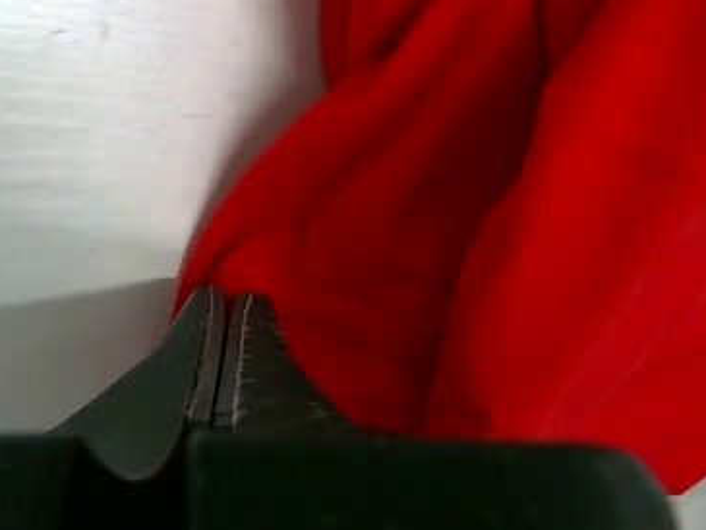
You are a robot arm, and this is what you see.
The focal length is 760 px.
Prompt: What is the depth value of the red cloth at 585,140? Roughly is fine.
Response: That's 15 centimetres.

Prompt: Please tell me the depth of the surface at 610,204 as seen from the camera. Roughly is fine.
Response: It's 15 centimetres away.

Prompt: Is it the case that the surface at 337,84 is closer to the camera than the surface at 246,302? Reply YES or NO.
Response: NO.

